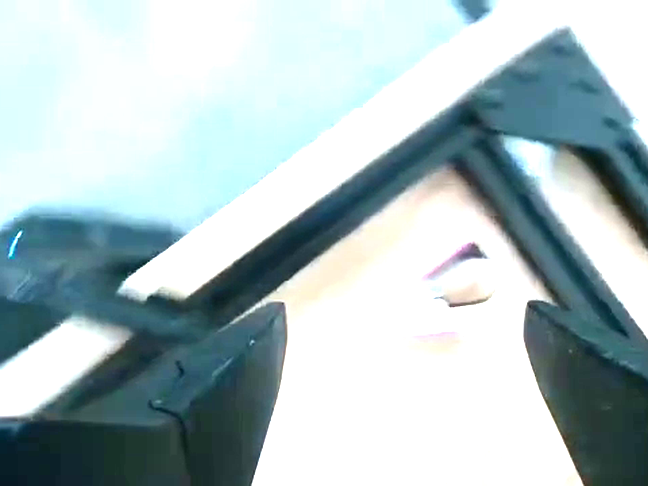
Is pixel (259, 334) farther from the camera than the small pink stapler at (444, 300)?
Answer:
No
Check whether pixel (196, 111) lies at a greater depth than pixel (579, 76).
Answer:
Yes
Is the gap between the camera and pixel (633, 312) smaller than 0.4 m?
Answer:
Yes
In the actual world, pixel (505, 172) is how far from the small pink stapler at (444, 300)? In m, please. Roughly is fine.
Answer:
0.06 m
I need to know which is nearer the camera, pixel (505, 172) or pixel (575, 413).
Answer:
Pixel (575, 413)
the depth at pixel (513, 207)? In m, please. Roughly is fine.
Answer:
0.18 m
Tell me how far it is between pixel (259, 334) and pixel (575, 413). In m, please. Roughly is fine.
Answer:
0.06 m
